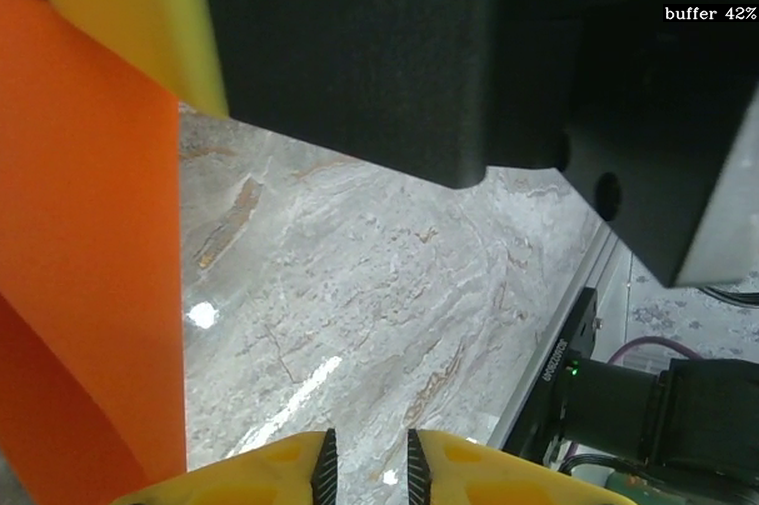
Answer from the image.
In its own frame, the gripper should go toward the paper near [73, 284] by 5.1 cm to the left and 3.4 cm up.
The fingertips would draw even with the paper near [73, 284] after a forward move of 0.5 cm.
